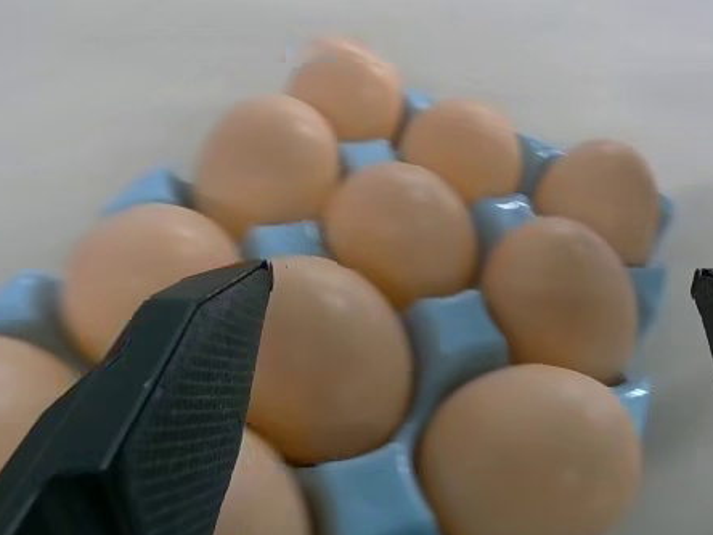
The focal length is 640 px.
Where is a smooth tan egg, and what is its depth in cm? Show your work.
Position in the image: (530, 466)
Edge pixels: (435, 510), (628, 419)
Size in the image = sqrt((628 - 435)**2 + (510 - 419)**2) = 213 px
Actual size ~ 4.3 cm
Depth = focal length * actual size / size in the image = 640 * 4.3 / 213 = 12.9 cm
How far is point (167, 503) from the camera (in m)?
0.07
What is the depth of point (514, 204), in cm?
19.1
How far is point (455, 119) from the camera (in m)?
0.21
